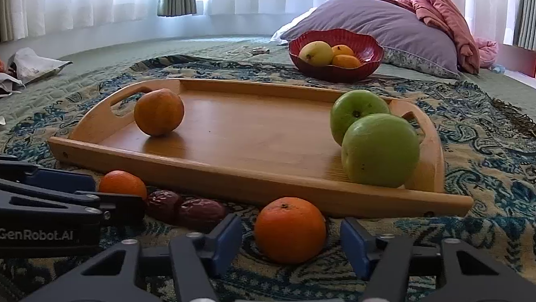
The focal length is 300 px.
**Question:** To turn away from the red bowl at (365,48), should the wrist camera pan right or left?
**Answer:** left

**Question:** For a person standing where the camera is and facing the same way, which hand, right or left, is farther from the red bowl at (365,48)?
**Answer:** left

